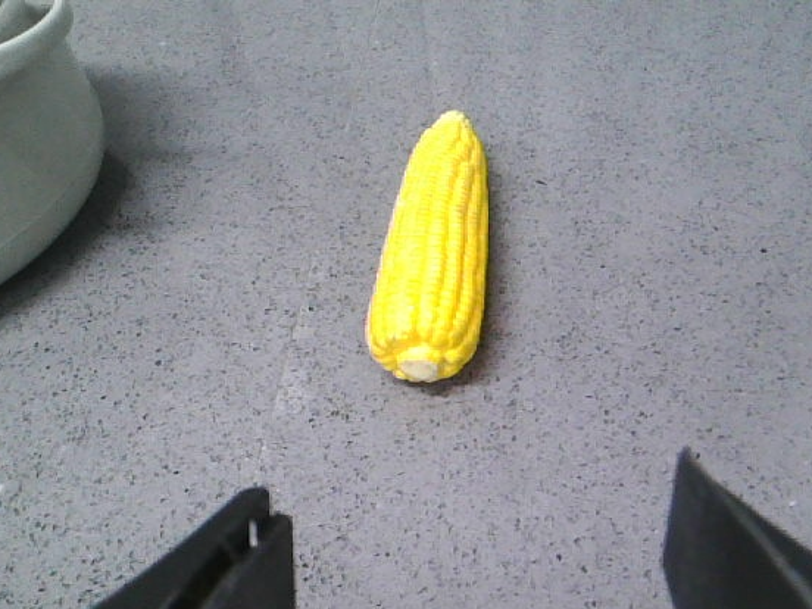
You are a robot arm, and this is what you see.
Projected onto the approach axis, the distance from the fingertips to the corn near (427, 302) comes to 0.196 m.
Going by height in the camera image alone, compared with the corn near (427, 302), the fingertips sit lower.
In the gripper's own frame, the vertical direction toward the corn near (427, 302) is down.
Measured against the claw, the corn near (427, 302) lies left.
